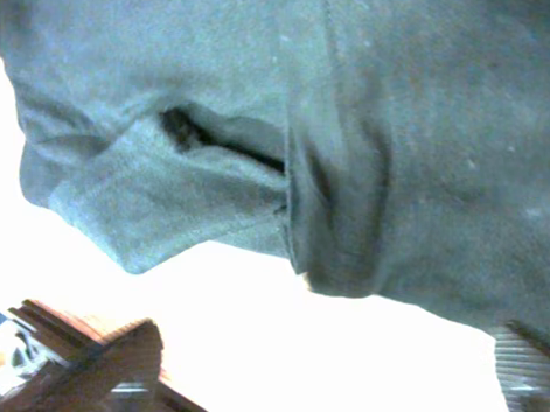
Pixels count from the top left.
- Which way and how far, on each of its three axes, should the hand travel to reach the black garment at (477, 120)? I need it in mm.
= right: 57, up: 39, forward: 72
